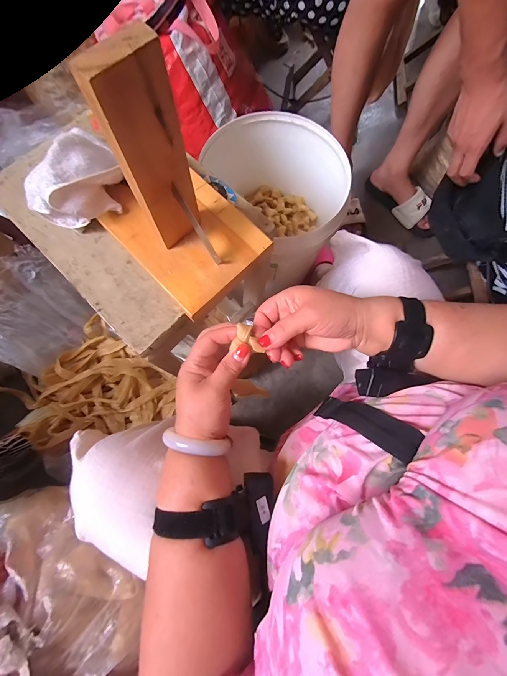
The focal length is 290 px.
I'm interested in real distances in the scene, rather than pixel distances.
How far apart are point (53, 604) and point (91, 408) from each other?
14.84 inches

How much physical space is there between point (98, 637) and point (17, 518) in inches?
7.55

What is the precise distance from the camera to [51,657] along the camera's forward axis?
0.347 m

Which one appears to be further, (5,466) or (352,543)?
(5,466)

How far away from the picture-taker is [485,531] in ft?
0.492

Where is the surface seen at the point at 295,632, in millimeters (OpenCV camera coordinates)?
(24, 169, 166)

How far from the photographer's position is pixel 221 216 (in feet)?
1.227

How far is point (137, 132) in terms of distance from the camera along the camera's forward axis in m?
0.221

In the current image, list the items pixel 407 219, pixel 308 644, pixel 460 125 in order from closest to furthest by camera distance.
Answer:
1. pixel 308 644
2. pixel 460 125
3. pixel 407 219

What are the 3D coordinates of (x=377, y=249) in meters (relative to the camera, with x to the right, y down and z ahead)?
(0.174, -0.124, 0.407)

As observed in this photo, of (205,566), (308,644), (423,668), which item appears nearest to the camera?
(423,668)

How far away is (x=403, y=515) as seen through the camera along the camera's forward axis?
17.9 cm

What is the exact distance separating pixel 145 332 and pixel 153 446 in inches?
5.28

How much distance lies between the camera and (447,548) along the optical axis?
0.157 metres

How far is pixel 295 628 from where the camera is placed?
0.549 feet

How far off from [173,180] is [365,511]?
0.322 m

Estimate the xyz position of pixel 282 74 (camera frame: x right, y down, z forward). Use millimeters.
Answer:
(110, -1011, 1111)

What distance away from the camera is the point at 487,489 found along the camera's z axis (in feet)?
0.523

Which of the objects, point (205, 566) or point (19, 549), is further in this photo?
point (19, 549)

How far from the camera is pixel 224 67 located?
0.684m

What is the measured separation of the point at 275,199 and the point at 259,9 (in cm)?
47.5

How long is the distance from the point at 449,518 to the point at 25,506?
546 mm
